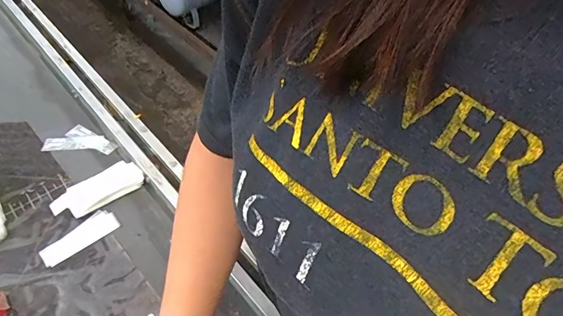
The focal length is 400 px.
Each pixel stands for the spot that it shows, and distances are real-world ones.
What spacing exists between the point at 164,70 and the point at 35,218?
1.705m

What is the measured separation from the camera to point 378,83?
19.1cm

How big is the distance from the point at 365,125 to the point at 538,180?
0.248ft

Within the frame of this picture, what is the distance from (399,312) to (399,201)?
54 mm

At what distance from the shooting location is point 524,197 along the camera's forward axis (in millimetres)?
161

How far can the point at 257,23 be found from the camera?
23.3 cm

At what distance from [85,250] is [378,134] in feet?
1.622

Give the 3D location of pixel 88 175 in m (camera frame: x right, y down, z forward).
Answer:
(-0.304, 0.028, 0.624)

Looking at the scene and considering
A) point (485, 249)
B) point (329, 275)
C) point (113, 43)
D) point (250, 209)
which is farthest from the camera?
point (113, 43)

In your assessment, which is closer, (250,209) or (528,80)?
(528,80)

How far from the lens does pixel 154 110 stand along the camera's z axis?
189.4 centimetres

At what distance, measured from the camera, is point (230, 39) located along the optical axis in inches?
10.53

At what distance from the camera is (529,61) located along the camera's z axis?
0.153 m

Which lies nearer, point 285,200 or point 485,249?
point 485,249

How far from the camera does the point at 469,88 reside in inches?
6.71

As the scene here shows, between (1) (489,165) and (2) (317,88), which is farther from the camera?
(2) (317,88)

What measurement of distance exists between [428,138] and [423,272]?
63mm

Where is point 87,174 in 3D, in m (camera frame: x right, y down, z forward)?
(-0.305, 0.025, 0.625)

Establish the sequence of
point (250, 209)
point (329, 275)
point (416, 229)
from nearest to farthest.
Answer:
1. point (416, 229)
2. point (329, 275)
3. point (250, 209)

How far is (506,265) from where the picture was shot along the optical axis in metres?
0.165

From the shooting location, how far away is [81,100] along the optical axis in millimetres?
732

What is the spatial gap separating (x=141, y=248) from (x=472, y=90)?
49.5cm

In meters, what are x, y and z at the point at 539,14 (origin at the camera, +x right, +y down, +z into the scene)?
(0.096, -0.053, 0.147)
